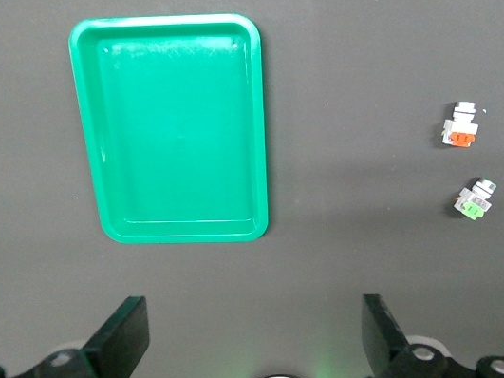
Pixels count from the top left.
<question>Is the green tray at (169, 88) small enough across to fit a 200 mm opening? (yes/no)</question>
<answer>no</answer>
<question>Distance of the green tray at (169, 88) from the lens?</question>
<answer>0.540 m</answer>
